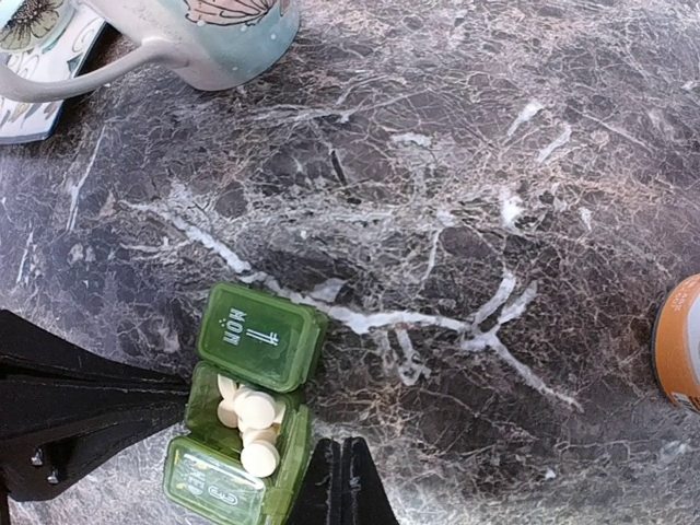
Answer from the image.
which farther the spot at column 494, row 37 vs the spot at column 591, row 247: spot at column 494, row 37
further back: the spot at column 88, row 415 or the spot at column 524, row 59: spot at column 524, row 59
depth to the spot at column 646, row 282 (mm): 108
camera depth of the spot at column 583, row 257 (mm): 117
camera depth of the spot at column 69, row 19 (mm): 234
